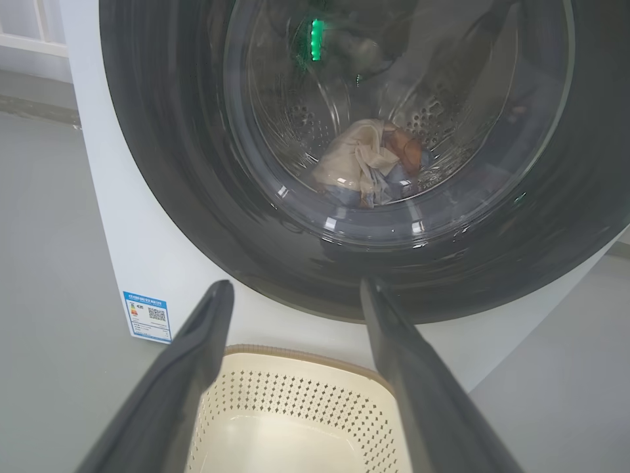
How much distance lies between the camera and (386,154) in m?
0.413

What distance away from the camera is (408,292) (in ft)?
1.169

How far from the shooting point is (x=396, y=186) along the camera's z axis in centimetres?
43.1

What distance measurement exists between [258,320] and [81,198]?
583mm

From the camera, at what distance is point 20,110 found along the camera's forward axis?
900mm

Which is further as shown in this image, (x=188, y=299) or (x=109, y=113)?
(x=188, y=299)

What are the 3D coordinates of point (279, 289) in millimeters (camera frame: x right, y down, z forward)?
(-40, 61, 372)

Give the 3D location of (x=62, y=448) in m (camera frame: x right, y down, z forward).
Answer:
(-0.331, 0.278, 0.399)

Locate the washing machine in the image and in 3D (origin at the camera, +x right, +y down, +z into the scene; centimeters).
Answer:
(116, 250), at (-25.7, 1.9, 40.7)

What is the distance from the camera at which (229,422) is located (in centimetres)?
46.6

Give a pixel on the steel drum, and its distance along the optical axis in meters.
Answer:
(438, 111), 0.371 meters

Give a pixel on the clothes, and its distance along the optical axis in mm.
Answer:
(362, 160), 413 mm

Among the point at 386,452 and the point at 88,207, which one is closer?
the point at 386,452

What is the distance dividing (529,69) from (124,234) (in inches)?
18.42

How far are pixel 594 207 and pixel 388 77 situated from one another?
0.240m

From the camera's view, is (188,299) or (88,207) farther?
(88,207)

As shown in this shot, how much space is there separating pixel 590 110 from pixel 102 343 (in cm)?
69.5

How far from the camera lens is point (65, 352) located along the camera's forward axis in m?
0.495

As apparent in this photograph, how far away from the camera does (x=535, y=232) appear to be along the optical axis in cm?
30.8

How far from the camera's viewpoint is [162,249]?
1.311ft
